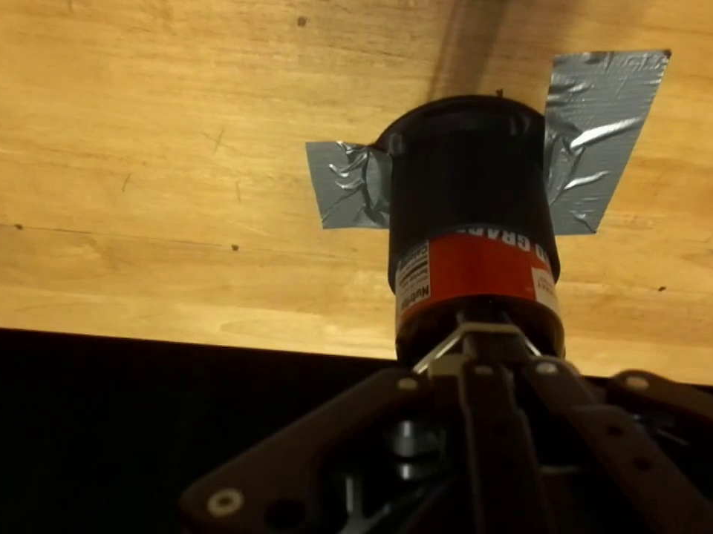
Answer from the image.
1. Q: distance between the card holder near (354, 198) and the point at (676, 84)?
not in view
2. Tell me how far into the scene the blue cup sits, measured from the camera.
not in frame
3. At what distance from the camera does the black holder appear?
around 0.234m
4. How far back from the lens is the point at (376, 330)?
around 0.438m
